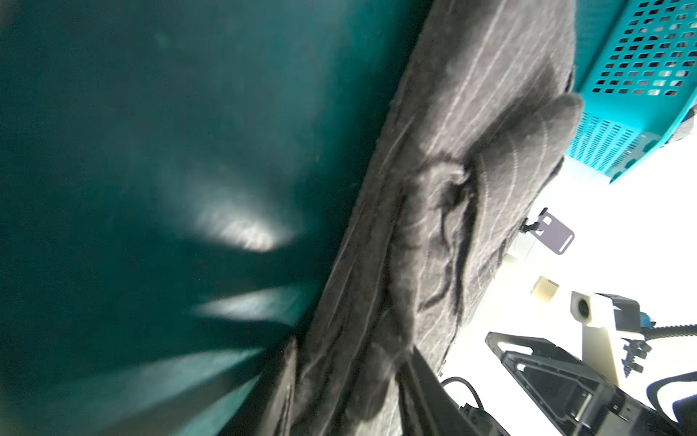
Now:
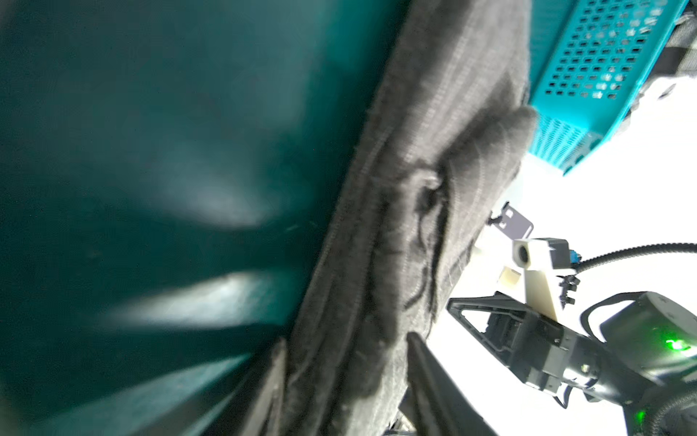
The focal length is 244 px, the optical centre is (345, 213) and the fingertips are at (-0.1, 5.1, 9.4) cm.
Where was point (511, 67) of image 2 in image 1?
[552, 50]
